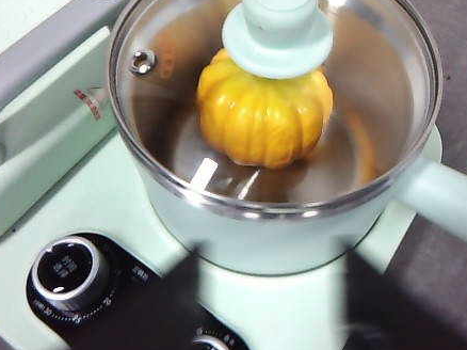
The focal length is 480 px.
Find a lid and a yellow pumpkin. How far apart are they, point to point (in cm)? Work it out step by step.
Lid: at (381, 66), depth ≈ 25.9 cm
Yellow pumpkin: at (264, 122), depth ≈ 26.4 cm
Difference across the image ≈ 6.9 cm
Depth difference = 26.4 − 25.9 = 0.5 cm
Straight-line distance = √(difference across the image² + depth difference²) = √(6.9² + 0.5²) = 6.9 cm
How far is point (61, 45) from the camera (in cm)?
25.5
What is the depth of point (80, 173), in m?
0.292
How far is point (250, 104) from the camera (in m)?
0.264
